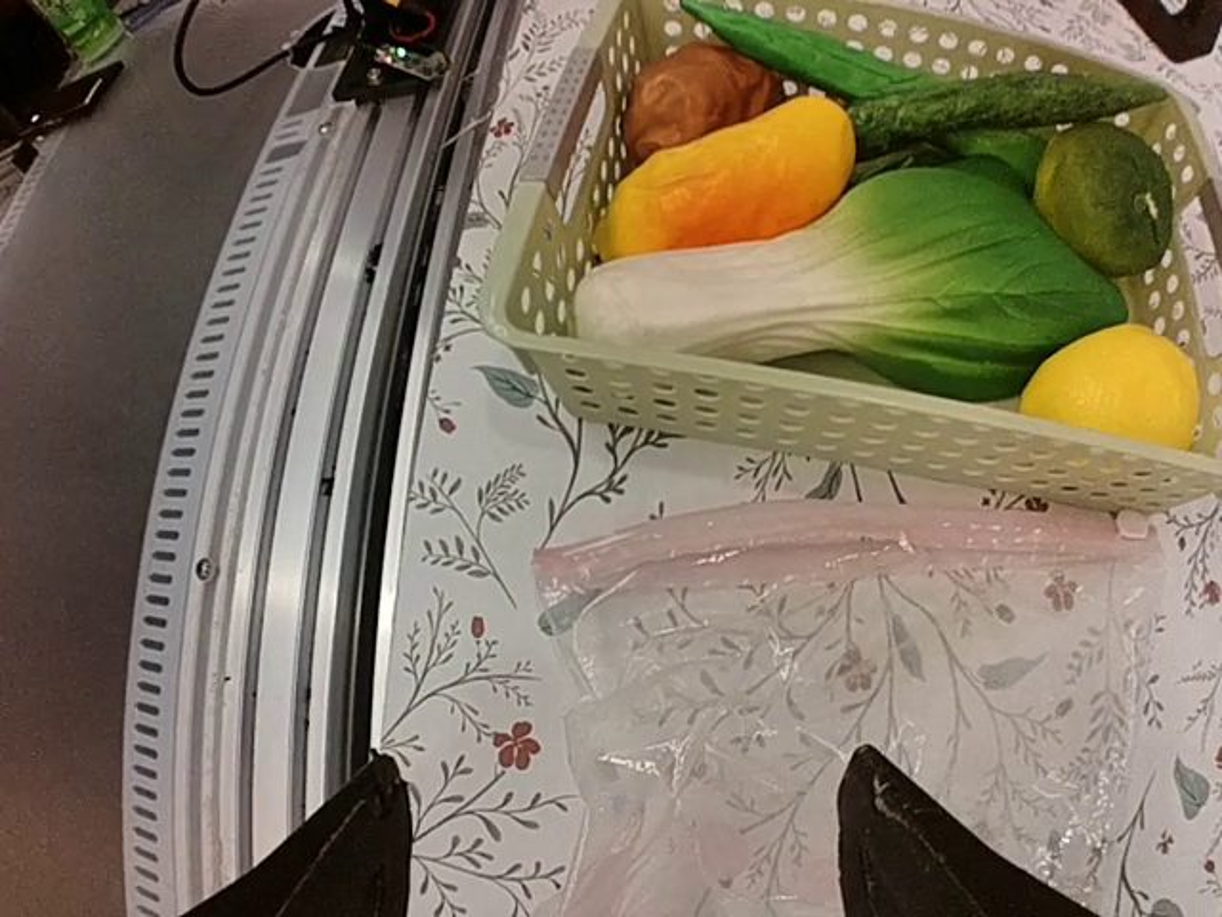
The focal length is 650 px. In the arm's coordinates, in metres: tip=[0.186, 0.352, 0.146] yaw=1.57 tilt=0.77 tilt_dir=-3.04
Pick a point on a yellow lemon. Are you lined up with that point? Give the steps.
Yellow lemon: pixel (1121, 381)
Where the gripper would land, going straight down: (660, 719)
Offset right in the image ≈ 0.175 m
Offset up in the image ≈ 0.100 m
Image right, in the arm's axes = (cos(yaw), sin(yaw)) = (cos(1.57), sin(1.57)) = (0.001, 1.000)
Image up, in the arm's axes = (-sin(yaw), cos(yaw)) = (-1.000, 0.001)
Move = offset right × image right + offset up × image up = 0.175 × (0.001, 1.000) + 0.100 × (-1.000, 0.001) = (-0.100, 0.175) m
Target = tip + move = (0.186, 0.352) + (-0.100, 0.175) = (0.086, 0.527) m
Length of the move = √((-0.100)² + 0.175²) = 0.202 m
Lined up (within 0.02 m)? 0.202 ≥ 0.02, so no
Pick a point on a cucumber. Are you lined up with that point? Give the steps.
Cucumber: pixel (1007, 100)
Where the gripper would land, going straight down: (660, 719)
Offset right in the image ≈ 0.167 m
Offset up in the image ≈ 0.231 m
Image right, in the arm's axes = (cos(yaw), sin(yaw)) = (cos(1.57), sin(1.57)) = (0.001, 1.000)
Image up, in the arm's axes = (-sin(yaw), cos(yaw)) = (-1.000, 0.001)
Move = offset right × image right + offset up × image up = 0.167 × (0.001, 1.000) + 0.231 × (-1.000, 0.001) = (-0.231, 0.167) m
Target = tip + move = (0.186, 0.352) + (-0.231, 0.167) = (-0.045, 0.519) m
Length of the move = √((-0.231)² + 0.167²) = 0.285 m
Lined up (within 0.02 m)? 0.285 ≥ 0.02, so no
